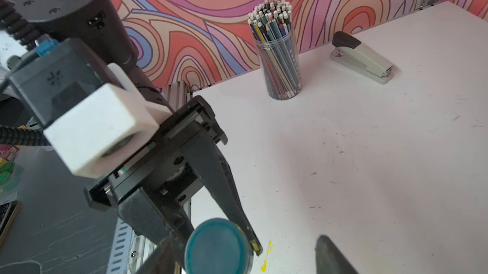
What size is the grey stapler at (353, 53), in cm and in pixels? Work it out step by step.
True size ≈ 14.5 cm
Edges: (332, 42), (393, 74)
Apparent size = √((393 - 332)² + (74 - 42)²) = 69 px
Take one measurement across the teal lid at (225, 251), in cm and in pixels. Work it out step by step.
True size ≈ 3.4 cm
Edges: (187, 272), (247, 240)
Apparent size = √((247 - 187)² + (272 - 240)²) = 68 px
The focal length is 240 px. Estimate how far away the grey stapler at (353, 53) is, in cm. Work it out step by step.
Distance from the camera = focal length · true size / apparent size = 240 · 14.5 / 69 = 50.4 cm
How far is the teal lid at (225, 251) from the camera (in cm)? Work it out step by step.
Distance from the camera = focal length · true size / apparent size = 240 · 3.4 / 68 = 12.0 cm
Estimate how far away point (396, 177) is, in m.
0.373
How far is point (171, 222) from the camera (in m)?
0.153
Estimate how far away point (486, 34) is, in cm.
49.7
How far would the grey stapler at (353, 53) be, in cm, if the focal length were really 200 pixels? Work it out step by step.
Distance from the camera = focal length · true size / apparent size = 200 · 14.5 / 69 = 42.0 cm
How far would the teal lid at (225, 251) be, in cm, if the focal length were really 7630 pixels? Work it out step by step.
Distance from the camera = focal length · true size / apparent size = 7630 · 3.4 / 68 = 381.5 cm
